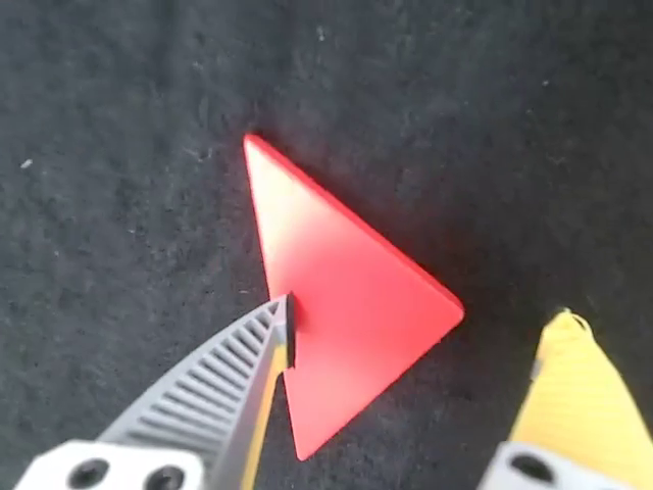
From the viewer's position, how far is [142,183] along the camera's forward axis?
119 mm

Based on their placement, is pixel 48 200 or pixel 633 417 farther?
pixel 48 200

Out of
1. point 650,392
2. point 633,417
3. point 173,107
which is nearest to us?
point 633,417

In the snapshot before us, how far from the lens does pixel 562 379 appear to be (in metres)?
0.10

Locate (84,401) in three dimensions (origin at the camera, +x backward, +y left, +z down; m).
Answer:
(-0.143, 0.071, 0.050)

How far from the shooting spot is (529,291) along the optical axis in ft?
0.42

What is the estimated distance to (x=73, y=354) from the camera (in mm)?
137

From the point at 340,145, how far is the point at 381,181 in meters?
0.01

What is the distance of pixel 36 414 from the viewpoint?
14.5 cm

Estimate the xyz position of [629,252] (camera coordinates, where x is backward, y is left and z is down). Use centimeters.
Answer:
(-12.4, -8.3, 0.4)

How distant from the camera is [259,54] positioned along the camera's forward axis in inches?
4.27

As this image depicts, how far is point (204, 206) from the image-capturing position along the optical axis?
4.75 inches

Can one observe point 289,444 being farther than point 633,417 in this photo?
Yes

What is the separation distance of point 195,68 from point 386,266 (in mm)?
65

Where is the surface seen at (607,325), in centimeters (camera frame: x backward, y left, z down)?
(-13.1, -8.2, 2.4)

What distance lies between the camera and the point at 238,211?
0.12 meters

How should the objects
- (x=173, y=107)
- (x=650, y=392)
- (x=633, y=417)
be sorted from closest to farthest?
(x=633, y=417), (x=173, y=107), (x=650, y=392)

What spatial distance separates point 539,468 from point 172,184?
0.323ft

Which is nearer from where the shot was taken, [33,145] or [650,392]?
[33,145]

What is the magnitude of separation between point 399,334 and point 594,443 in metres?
0.05

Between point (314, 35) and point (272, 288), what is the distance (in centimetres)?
6.2

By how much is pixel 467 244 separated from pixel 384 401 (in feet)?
0.18

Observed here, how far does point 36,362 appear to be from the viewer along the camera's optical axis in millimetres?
138
